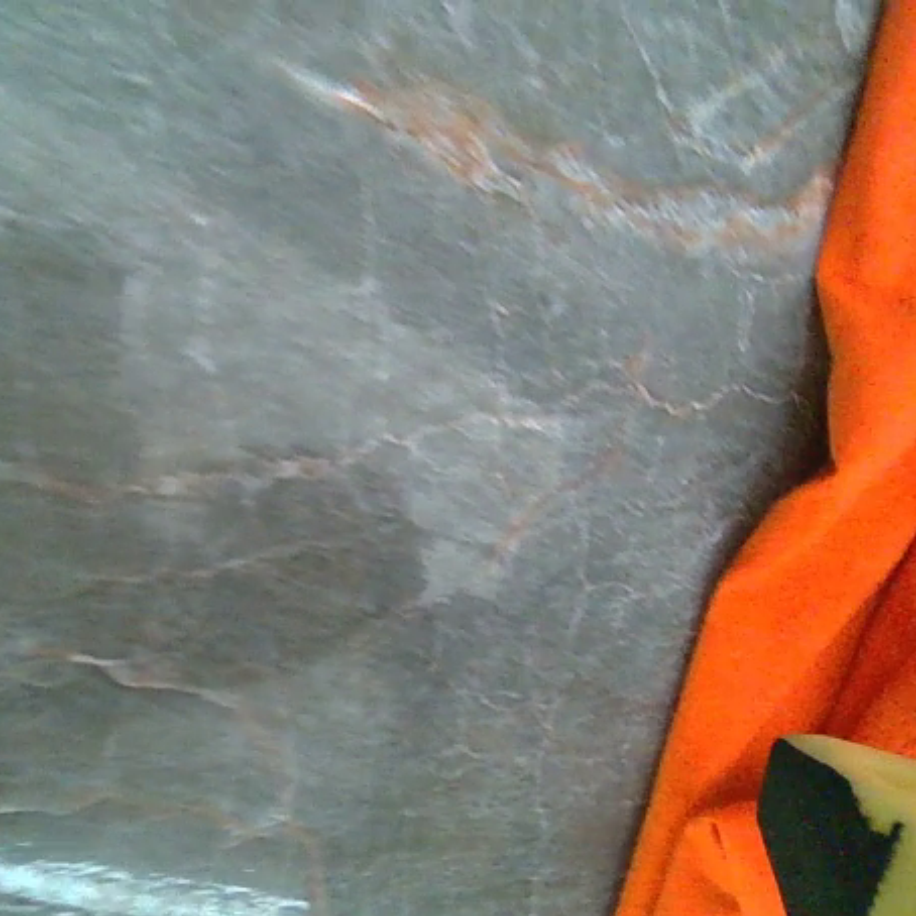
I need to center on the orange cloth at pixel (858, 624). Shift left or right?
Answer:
right
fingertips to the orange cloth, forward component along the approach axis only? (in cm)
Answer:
5.8
